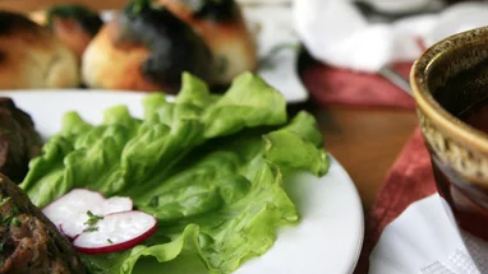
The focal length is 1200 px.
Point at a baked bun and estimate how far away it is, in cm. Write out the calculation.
Location: (144, 51)
Edge pixels: (83, 55), (207, 47)
Apparent span = sqrt((207 - 83)**2 + (55 - 47)**2) = 124 px
Real span ~ 6.9 cm
Distance = focal length * real span / apparent span = 1200 * 6.9 / 124 = 66.8 cm
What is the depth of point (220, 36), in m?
0.70
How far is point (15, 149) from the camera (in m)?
0.58
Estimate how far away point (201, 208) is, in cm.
56.2
